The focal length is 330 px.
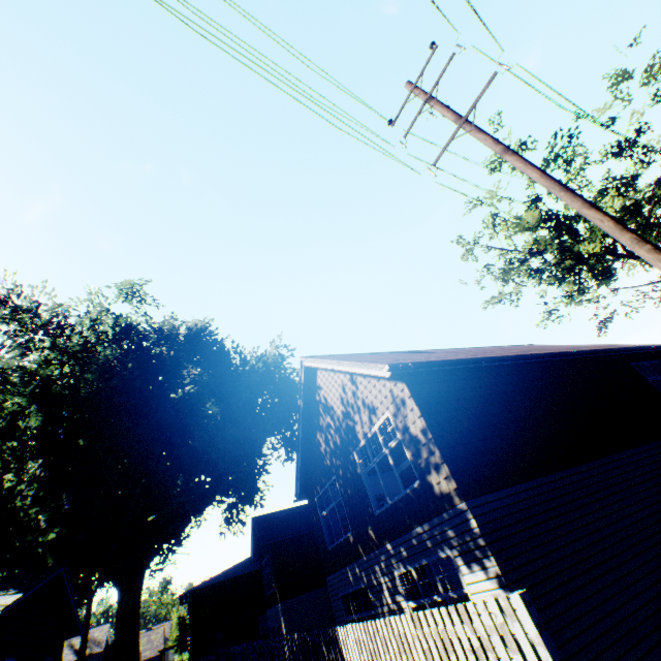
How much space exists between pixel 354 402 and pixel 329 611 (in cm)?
1830

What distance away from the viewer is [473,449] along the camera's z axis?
804 centimetres

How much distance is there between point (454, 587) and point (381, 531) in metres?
26.6

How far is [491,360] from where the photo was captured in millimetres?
10039

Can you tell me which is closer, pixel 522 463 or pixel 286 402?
pixel 522 463

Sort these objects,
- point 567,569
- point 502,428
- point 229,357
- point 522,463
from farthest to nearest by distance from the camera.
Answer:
point 229,357 > point 502,428 > point 522,463 > point 567,569

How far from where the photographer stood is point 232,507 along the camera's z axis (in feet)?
115

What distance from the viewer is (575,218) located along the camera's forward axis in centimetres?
2223

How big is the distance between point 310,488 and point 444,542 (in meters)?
9.01

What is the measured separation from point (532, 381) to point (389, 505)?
19.5ft

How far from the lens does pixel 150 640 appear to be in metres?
66.8

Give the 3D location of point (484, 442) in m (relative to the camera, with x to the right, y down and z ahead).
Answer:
(3.88, 2.82, 8.30)

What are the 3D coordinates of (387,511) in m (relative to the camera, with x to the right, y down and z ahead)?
(1.68, 5.30, 9.67)

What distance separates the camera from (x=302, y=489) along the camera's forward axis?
1599 centimetres

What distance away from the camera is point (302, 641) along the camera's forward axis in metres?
9.34

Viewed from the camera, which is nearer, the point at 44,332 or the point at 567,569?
the point at 567,569

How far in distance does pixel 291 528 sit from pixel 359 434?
675 inches

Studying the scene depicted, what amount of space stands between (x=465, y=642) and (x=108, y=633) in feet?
327

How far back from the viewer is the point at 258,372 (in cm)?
2994

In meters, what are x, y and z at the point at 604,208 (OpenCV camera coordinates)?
(15.25, -6.80, 18.38)

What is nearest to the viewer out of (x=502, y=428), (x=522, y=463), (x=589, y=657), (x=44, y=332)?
(x=589, y=657)

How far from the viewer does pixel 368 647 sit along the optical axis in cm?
597

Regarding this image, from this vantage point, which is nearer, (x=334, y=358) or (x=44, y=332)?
(x=334, y=358)
